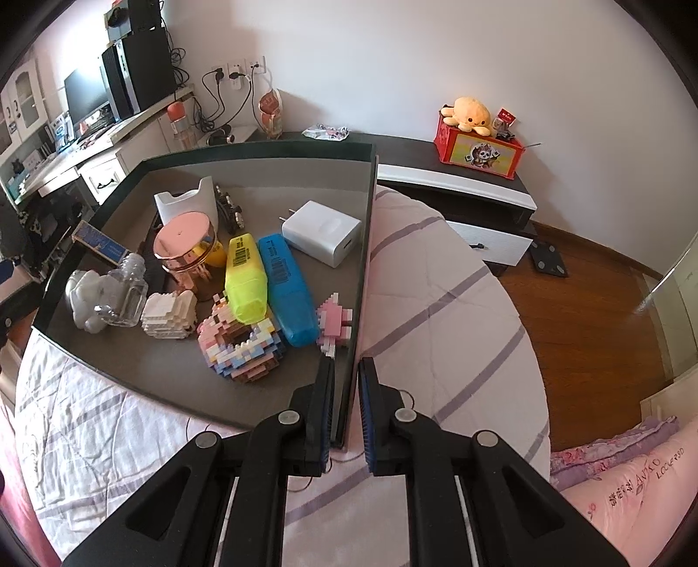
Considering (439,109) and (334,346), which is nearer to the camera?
(334,346)

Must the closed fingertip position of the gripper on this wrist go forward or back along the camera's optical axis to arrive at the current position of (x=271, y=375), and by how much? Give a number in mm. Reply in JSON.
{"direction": "forward", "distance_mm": 25}

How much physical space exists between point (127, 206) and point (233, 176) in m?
0.14

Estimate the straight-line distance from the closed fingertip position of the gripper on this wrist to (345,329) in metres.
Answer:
0.03

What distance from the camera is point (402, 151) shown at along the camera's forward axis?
919 mm

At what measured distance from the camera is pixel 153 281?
7.17 inches

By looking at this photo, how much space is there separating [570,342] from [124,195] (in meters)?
1.50

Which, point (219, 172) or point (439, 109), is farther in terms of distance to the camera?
point (439, 109)

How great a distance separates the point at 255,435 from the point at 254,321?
8.1cm

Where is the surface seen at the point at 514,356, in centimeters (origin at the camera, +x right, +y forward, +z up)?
(12.3, 16.3, -4.2)

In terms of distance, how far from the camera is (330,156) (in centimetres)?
22.7

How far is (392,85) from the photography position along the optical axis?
81.0 cm

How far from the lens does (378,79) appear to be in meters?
0.80

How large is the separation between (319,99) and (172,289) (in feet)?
3.59

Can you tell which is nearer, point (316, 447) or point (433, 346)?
point (316, 447)

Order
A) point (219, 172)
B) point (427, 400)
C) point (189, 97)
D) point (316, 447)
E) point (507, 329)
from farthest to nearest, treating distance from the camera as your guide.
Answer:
point (189, 97), point (219, 172), point (507, 329), point (427, 400), point (316, 447)

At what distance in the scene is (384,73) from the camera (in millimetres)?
770

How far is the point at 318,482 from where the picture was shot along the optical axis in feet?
0.41

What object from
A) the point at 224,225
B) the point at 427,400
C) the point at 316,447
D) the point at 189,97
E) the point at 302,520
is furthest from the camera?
the point at 189,97

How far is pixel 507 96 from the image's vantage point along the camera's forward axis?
722 millimetres

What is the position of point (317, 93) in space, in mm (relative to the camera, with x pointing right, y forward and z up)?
(-109, 876, 853)

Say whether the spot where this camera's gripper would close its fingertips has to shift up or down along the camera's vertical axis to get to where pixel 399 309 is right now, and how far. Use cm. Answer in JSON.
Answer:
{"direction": "up", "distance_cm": 2.9}

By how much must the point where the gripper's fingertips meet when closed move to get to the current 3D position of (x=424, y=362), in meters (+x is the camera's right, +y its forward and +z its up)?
(0.050, 0.034, -0.004)

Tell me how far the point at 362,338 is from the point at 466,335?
7.3cm

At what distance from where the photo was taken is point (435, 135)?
0.97m

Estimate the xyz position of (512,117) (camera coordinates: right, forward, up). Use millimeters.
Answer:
(712, 771, 765)

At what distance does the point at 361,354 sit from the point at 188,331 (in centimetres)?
11.9
